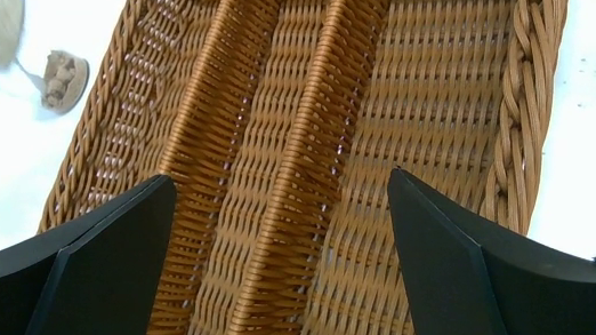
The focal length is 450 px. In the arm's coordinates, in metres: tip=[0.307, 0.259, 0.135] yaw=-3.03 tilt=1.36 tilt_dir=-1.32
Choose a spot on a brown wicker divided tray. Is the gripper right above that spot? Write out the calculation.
Brown wicker divided tray: at (276, 73)
Spot straight below the gripper: (396, 235)
Offset right in the picture ≈ -0.071 m
Offset up in the picture ≈ 0.119 m
Picture right, in the arm's axes = (cos(yaw), sin(yaw)) = (cos(-3.03), sin(-3.03)) = (-0.994, -0.111)
Picture up, in the arm's axes = (-sin(yaw), cos(yaw)) = (0.111, -0.994)
Move = offset right · picture right + offset up · picture up = -0.071 · (-0.994, -0.111) + 0.119 · (0.111, -0.994) = (0.084, -0.110) m
New position = tip + move = (0.307, 0.259) + (0.084, -0.110) = (0.391, 0.149) m
Distance to move = √(0.084² + (-0.110)²) = 0.138 m
Lined up (within 0.02 m)? 0.138 ≥ 0.02, so no
